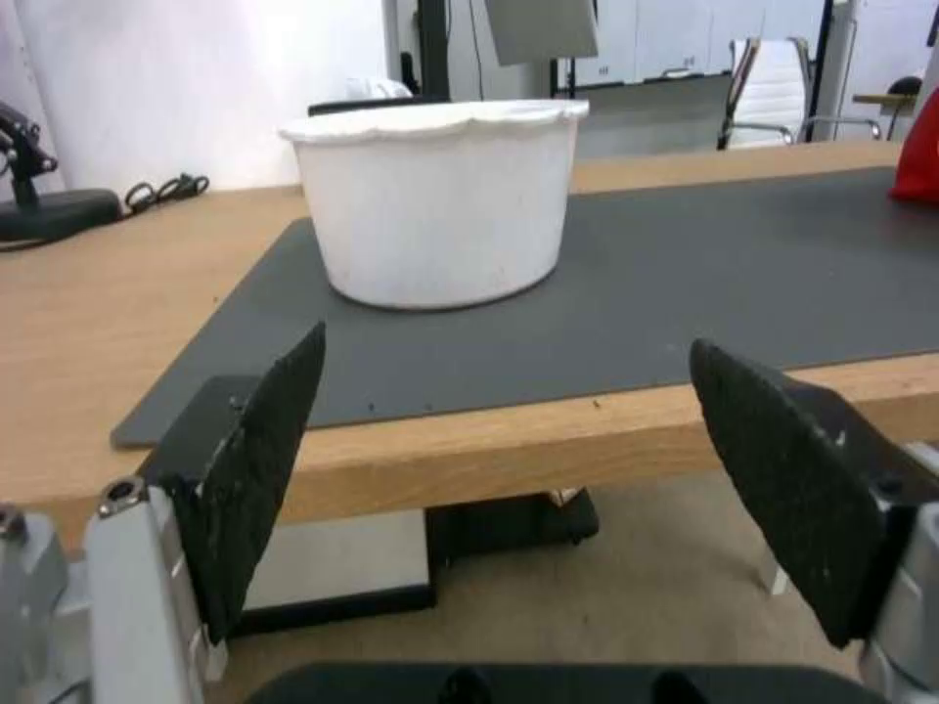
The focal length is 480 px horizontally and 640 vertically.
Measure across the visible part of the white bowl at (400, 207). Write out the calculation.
Actual size ≈ 18.2 cm
Edge pixels: (310, 212), (565, 199)
Size in the image = √((565 - 310)² + (212 - 199)²) = 255 px
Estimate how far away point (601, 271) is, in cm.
37.4
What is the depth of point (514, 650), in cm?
104.2
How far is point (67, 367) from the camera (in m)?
0.31
